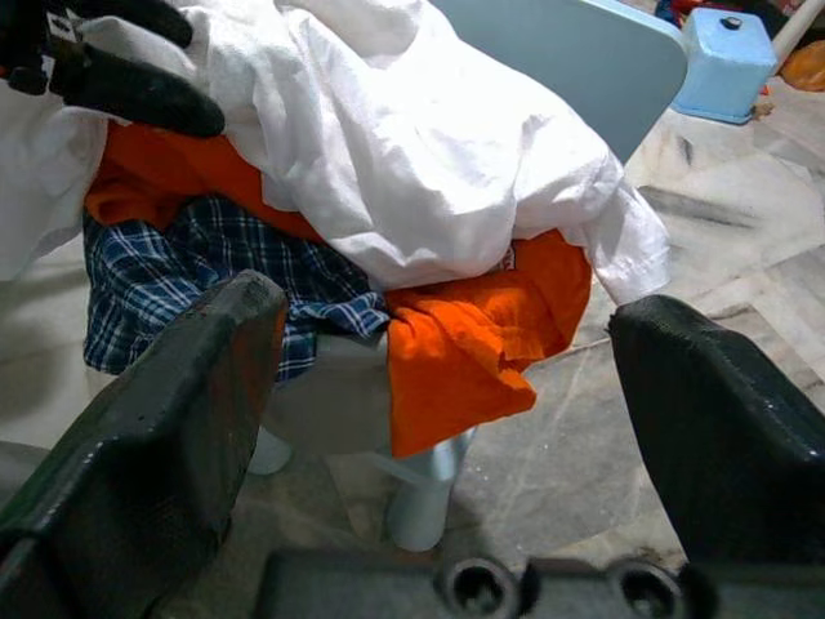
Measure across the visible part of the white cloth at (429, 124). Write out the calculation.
Real span ≈ 15.9 cm
Edges: (337, 250), (482, 54)
Span in the image = √((482 − 337)² + (250 − 54)²) = 244 px
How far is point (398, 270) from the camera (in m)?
0.311
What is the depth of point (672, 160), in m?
1.293
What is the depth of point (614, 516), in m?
0.809
